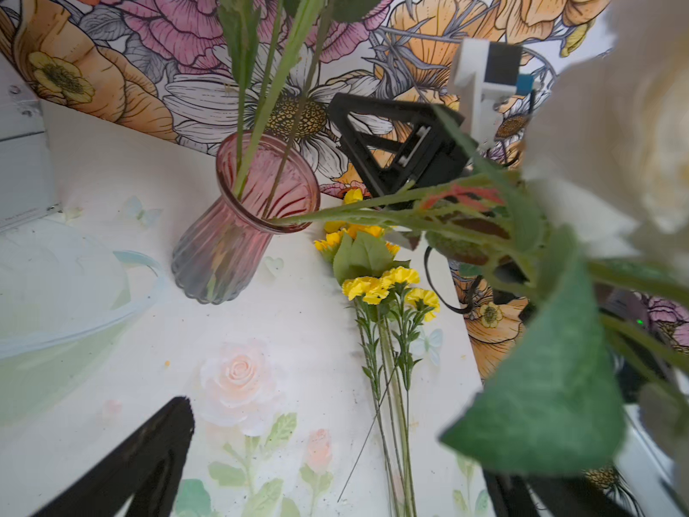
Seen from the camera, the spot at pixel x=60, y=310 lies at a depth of 296 mm.
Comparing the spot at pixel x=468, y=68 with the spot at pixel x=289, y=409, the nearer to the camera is the spot at pixel x=468, y=68.
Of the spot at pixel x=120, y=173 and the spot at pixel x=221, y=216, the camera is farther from the spot at pixel x=120, y=173.
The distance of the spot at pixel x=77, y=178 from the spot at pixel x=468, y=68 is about 448 mm.
